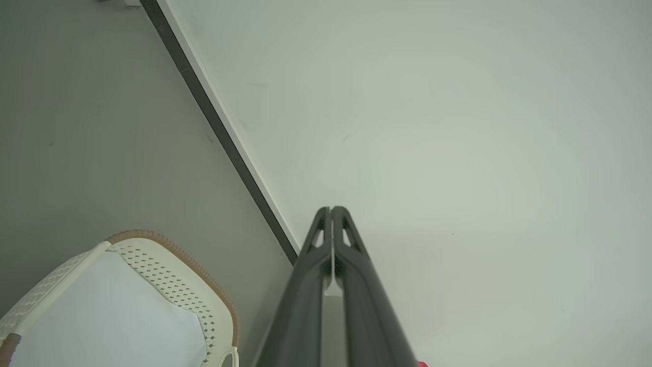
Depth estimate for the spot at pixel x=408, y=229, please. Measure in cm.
80.6 cm
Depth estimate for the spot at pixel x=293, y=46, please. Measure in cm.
59.1 cm
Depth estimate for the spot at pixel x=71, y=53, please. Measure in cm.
42.0 cm
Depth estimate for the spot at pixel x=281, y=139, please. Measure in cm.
72.0 cm
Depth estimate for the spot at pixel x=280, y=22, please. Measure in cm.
56.9 cm
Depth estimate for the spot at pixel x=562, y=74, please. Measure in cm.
52.6 cm
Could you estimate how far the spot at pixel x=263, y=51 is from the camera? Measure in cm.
60.7 cm
